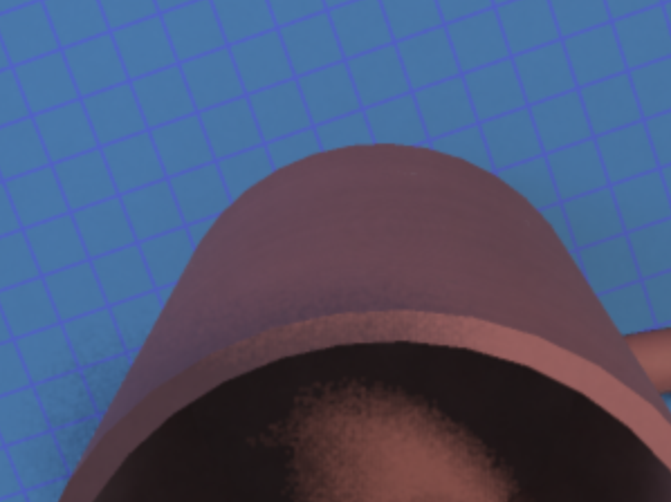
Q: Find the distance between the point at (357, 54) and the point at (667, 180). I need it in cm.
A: 5.7 cm
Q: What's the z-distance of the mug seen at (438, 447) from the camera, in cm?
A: 23.2 cm
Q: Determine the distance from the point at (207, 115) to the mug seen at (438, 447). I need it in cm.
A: 7.0 cm
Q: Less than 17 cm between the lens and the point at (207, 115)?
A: no
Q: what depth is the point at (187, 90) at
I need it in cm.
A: 22.3 cm
